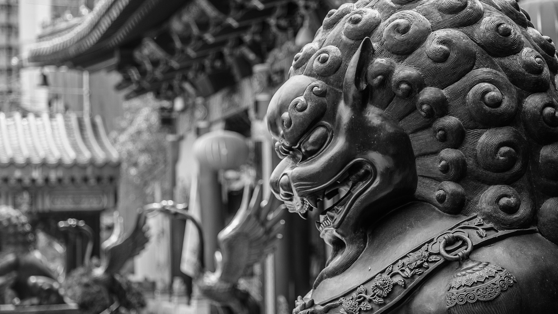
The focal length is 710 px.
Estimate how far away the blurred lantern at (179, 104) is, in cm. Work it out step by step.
Edge pixels: (179, 96), (179, 111)
True size ≈ 24.0 cm
Apparent size = 111 − 96 = 15 px
Depth = focal length × true size / apparent size = 710 × 24.0 / 15 = 1136.0 cm
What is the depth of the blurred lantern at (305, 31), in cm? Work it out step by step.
Edge pixels: (309, 18), (295, 45)
True size ≈ 22.4 cm
Apparent size = √((309 − 295)² + (45 − 18)²) = 30 px
Depth = focal length × true size / apparent size = 710 × 22.4 / 30 = 530.1 cm
